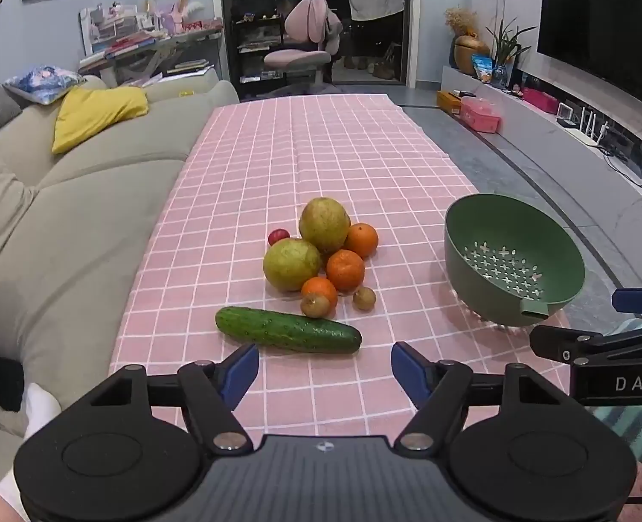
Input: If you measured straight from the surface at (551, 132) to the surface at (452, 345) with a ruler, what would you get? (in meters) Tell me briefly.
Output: Somewhere around 1.722 m.
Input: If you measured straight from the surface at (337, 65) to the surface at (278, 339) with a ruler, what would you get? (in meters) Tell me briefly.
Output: Somewhere around 4.011 m.
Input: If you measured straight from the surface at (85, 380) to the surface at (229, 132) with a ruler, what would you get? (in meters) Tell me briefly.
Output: Somewhere around 0.710 m.
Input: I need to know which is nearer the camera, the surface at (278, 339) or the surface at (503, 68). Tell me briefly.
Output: The surface at (278, 339) is closer.
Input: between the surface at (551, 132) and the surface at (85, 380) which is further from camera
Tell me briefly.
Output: The surface at (551, 132) sits farther back.
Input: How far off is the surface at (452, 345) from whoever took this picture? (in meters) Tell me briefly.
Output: Looks like 0.322 m.
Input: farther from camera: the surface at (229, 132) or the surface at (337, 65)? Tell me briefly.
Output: The surface at (337, 65).
